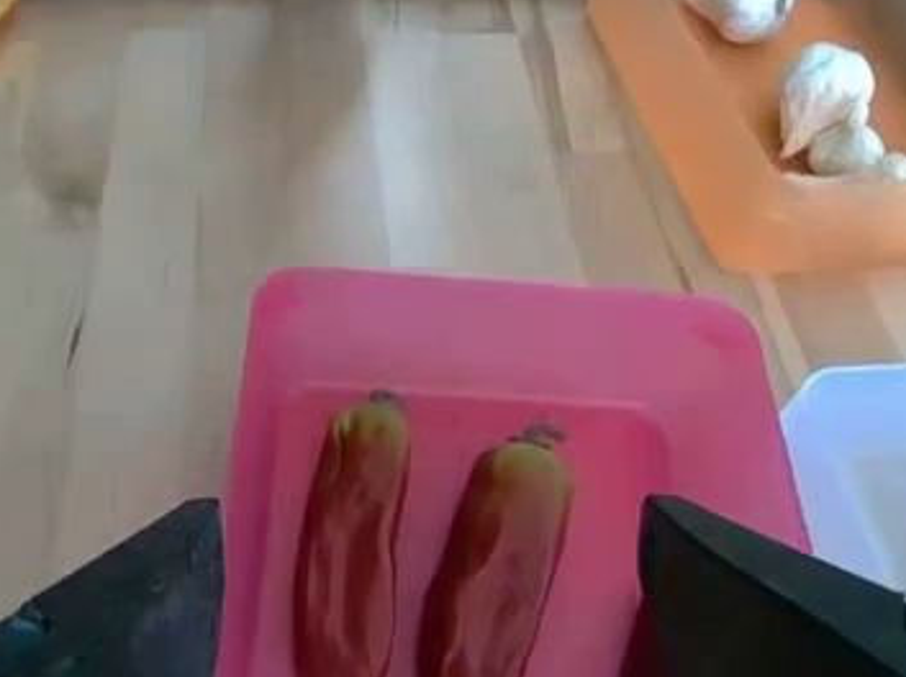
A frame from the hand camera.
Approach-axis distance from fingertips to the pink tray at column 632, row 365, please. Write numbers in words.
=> Twenty-three centimetres.
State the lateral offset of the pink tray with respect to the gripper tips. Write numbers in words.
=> Right eleven centimetres.
